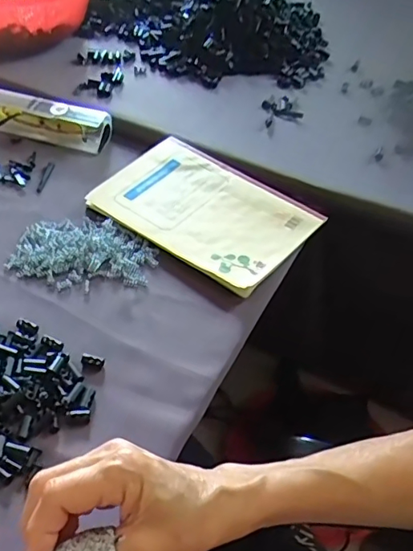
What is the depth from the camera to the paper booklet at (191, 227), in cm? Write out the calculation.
Opposite edges: (86, 196), (325, 219)
True size parallel to the image plane ≈ 24.5 cm
Size in pixels = √((325 - 86)² + (219 - 196)²) = 240 px
Focal length ≈ 530 px
Depth = focal length × true size / size in pixels = 530 × 24.5 / 240 = 54.1 cm
